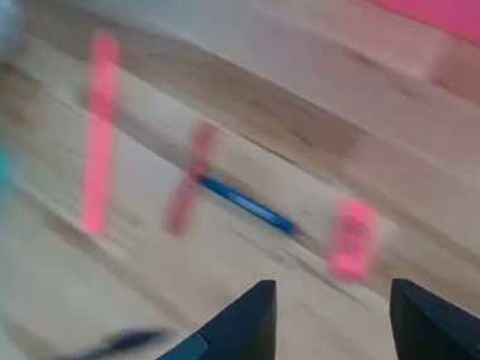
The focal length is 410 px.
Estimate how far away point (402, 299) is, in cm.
9.5
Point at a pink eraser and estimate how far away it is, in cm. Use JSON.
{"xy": [354, 238], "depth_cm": 26.7}
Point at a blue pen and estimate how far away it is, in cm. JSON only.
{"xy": [248, 205], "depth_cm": 28.7}
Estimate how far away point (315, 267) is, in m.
0.273
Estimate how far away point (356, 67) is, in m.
0.273
